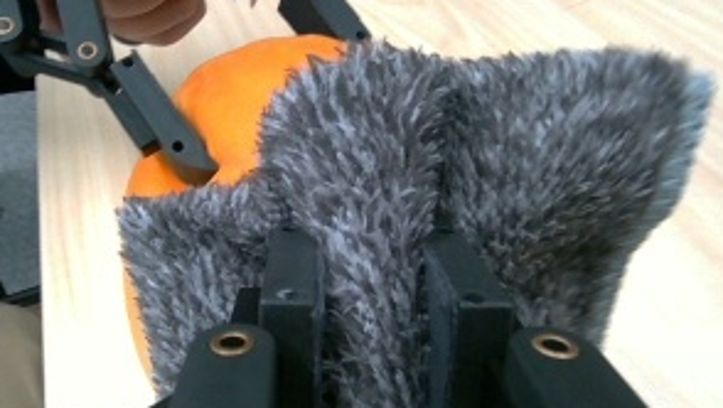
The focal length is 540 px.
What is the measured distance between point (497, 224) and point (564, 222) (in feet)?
0.04

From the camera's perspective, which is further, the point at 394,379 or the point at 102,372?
the point at 102,372

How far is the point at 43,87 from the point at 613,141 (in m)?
0.35

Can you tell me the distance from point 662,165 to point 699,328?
0.14m

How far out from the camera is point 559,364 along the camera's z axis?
0.07 meters

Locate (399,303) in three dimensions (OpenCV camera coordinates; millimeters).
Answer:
(5, 15, 80)

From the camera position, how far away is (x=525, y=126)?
8.7cm

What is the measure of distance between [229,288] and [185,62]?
281 millimetres

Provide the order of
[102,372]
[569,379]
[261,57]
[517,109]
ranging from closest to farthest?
[569,379]
[517,109]
[261,57]
[102,372]

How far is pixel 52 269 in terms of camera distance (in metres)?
0.23

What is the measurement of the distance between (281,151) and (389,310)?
0.03 m

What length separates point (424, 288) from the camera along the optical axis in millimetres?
83

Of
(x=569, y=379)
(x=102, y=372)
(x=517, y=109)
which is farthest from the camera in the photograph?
(x=102, y=372)

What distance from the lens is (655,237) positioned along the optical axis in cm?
22.4

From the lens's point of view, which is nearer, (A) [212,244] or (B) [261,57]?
(A) [212,244]

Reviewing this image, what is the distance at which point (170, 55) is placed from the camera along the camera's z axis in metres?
0.34

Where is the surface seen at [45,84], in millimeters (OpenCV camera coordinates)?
(-208, -79, 333)

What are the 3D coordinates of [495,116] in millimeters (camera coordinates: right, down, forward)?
(21, -14, 87)

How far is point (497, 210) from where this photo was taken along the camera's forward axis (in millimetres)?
89

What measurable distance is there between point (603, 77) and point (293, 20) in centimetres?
11.2

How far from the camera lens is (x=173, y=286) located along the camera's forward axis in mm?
90

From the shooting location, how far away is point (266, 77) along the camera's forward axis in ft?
0.46
